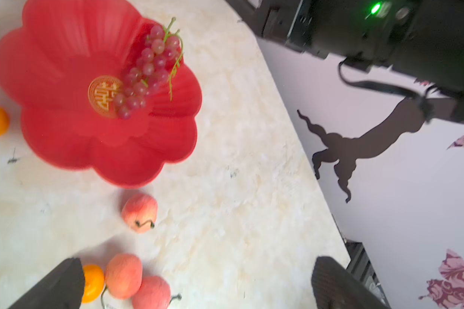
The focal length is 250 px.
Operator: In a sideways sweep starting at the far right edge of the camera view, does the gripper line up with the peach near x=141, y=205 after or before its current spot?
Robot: after
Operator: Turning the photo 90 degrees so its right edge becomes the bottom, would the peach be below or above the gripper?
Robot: above
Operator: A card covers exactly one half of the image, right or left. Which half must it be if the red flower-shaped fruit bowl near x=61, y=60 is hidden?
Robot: left
